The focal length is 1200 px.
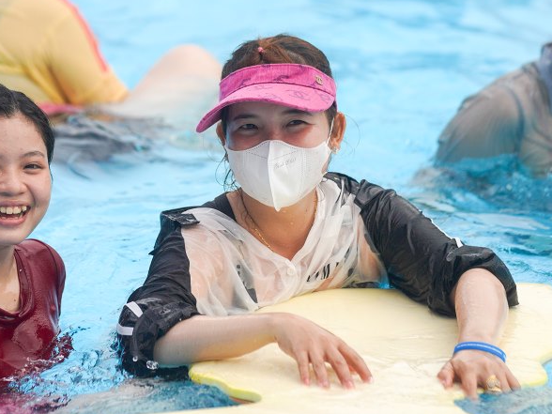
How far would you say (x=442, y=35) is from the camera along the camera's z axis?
8.88m

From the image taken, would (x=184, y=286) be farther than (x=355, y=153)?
No

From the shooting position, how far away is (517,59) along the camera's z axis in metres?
8.37

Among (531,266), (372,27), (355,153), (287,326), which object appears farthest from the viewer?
(372,27)

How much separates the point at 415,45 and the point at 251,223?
4954 mm

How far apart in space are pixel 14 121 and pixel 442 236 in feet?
4.66

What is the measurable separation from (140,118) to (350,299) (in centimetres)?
272

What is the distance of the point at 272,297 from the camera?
157 inches

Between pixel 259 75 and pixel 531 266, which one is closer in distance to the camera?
pixel 259 75

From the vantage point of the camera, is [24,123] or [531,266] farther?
[531,266]

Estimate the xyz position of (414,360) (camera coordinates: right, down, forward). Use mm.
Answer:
(415, 462, 3624)

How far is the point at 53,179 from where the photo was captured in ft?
19.3

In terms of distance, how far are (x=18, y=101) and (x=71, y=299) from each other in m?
1.20

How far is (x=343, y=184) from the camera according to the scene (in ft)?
13.7

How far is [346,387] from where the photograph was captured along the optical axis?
11.2 ft

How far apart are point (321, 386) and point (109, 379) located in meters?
0.71

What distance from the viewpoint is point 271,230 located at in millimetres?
3975

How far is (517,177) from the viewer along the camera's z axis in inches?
216

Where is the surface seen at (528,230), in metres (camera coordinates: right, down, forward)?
(1.08, 0.10, 5.19)

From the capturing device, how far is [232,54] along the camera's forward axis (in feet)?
13.0

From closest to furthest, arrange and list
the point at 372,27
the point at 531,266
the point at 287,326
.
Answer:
the point at 287,326 → the point at 531,266 → the point at 372,27

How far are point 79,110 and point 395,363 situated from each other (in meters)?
3.22

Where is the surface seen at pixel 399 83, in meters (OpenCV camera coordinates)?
(0.81, -0.82, 7.90)
